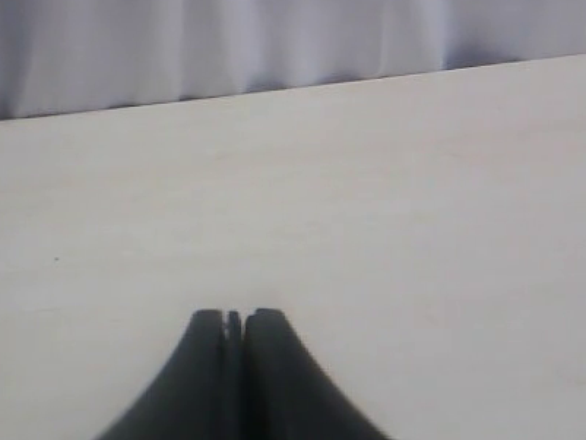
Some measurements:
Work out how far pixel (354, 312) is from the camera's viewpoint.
Around 425 mm.
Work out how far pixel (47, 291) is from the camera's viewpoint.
Around 458 mm.
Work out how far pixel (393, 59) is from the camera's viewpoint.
Around 688 mm.
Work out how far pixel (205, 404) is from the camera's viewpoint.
Around 84 mm.
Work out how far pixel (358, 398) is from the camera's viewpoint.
Around 371 mm.
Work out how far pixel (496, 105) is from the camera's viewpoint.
Around 635 mm.
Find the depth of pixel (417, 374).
Around 382 mm.
